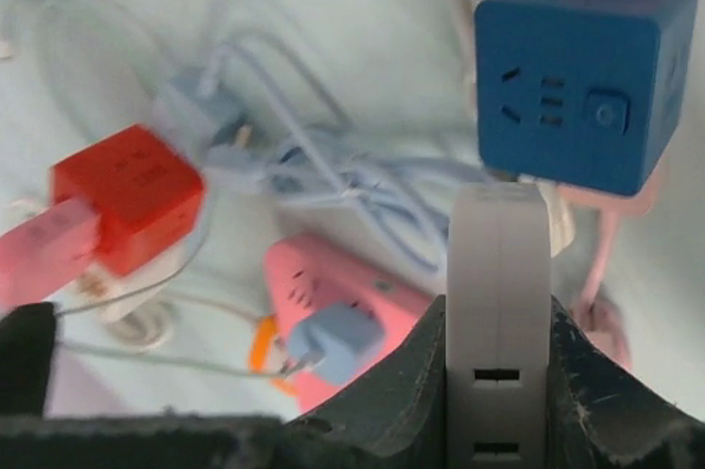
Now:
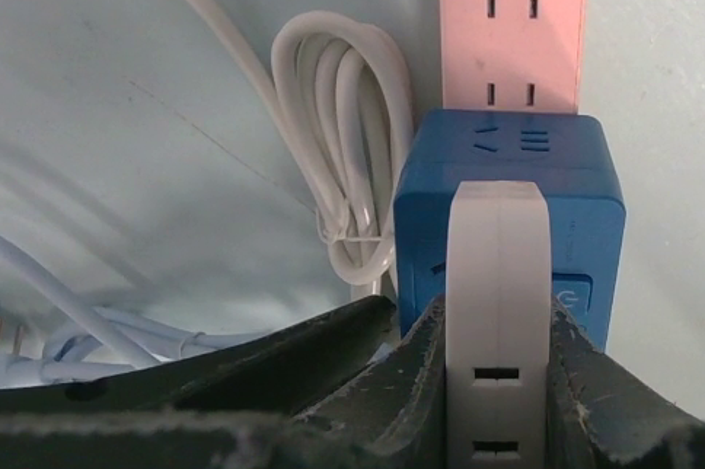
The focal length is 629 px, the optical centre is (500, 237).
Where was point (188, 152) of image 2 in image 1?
[379, 4]
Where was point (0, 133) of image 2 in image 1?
out of view
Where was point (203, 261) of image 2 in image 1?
[382, 101]
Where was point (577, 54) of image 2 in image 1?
out of view
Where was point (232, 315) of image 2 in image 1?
[399, 151]
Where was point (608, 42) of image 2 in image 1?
out of view
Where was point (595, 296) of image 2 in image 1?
[632, 119]
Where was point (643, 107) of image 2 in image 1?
out of view
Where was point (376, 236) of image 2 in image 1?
hidden
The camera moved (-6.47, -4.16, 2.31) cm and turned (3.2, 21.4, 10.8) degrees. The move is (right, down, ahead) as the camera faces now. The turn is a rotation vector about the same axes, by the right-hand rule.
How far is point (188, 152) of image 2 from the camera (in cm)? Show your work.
In image 1: (379, 4)
Lens distortion: small
Without the rotation = (379, 4) rotated by (-3.2, -21.4, -10.8) degrees = (61, 62)
Disparity in x = 61 - 188 = -127 px
Pixels from centre = 61 - 500 = -439 px
Depth = (focal length * move right - pixels from centre * move ahead) / disparity = (629 * (-6.47) - (-439) * 2.31) / (-127) = (-4069.63 - (-1014.09)) / (-127) = -3055.54 / (-127) = 24.1 cm
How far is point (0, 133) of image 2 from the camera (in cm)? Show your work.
In image 1: out of view, so can't triangulate
Depth by eye: about 24.0 cm
